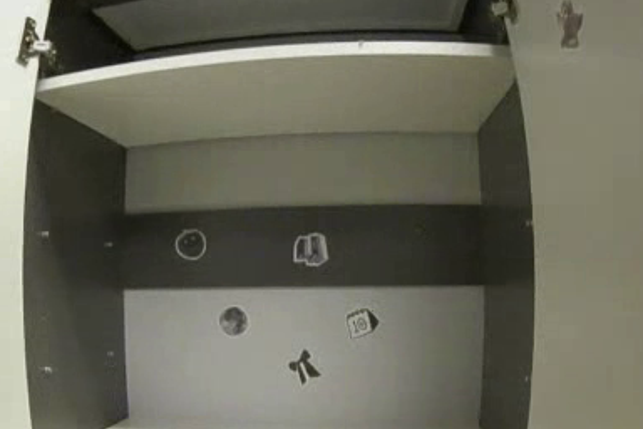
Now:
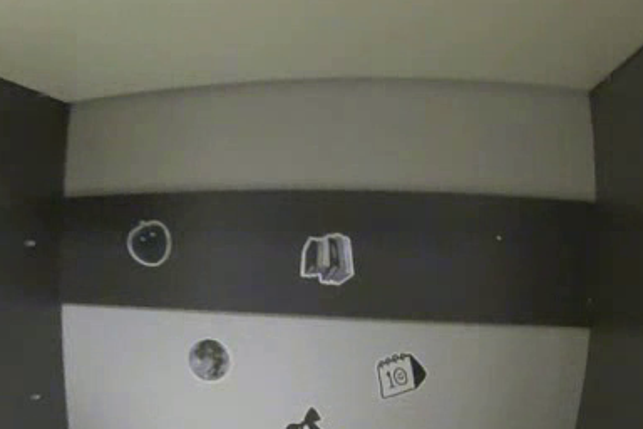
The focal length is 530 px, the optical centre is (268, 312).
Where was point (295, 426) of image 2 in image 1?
[294, 363]
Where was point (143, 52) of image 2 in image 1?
[190, 119]
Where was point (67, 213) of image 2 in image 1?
[128, 225]
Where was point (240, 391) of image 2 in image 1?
[255, 341]
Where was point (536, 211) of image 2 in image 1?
[442, 215]
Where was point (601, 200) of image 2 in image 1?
[484, 203]
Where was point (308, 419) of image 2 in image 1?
[303, 358]
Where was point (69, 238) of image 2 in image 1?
[131, 243]
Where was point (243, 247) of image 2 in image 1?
[254, 245]
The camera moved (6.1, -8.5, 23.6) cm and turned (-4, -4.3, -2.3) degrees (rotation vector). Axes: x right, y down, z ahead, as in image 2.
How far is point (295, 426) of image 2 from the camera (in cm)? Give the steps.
Match in image 1: (294, 363)
Lens distortion: too large to triangulate
Depth by eye: about 45.7 cm
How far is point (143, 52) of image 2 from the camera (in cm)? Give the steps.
Match in image 1: (190, 119)
Lens distortion: too large to triangulate
Depth by eye: about 36.9 cm
